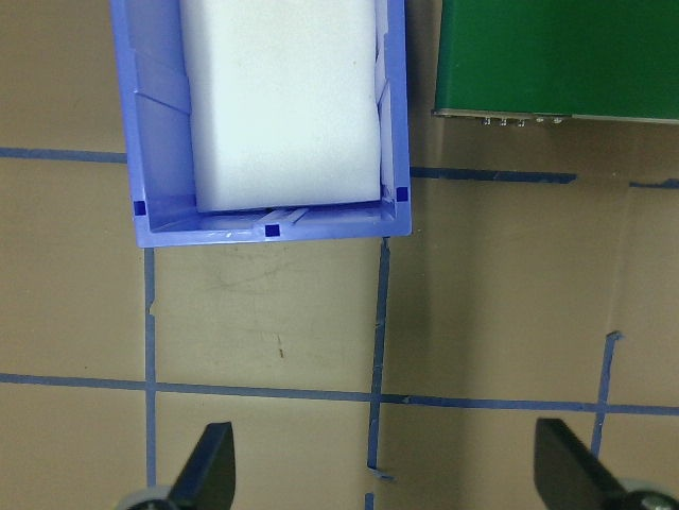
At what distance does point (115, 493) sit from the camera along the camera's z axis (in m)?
0.547

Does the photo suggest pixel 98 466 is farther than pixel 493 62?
Yes

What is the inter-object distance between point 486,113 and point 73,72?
393 mm

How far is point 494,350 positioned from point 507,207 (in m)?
0.148

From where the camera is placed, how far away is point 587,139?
476mm

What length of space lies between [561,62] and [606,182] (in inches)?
5.63

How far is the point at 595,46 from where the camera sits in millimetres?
398

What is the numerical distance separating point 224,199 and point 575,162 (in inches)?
13.42

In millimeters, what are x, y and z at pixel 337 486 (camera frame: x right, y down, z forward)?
(-6, 253, 539)

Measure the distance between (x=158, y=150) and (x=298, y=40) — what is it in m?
0.162

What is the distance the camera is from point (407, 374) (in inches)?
20.35

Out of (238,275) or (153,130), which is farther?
(238,275)

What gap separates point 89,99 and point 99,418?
33.4cm

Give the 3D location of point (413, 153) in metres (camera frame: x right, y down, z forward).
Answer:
(0.068, -0.100, 0.482)

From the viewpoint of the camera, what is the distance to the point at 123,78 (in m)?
0.340

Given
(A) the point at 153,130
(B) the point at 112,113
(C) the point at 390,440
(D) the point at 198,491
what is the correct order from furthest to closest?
(C) the point at 390,440 → (B) the point at 112,113 → (A) the point at 153,130 → (D) the point at 198,491

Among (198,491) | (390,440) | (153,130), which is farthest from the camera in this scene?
(390,440)

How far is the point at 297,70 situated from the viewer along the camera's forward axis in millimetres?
442

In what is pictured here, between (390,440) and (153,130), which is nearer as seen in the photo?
(153,130)

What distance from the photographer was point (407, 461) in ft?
1.746

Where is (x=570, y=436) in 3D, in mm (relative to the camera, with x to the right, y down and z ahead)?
(59, 47, 128)

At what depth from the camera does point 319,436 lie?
1.739 feet

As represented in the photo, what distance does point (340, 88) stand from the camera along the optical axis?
443mm
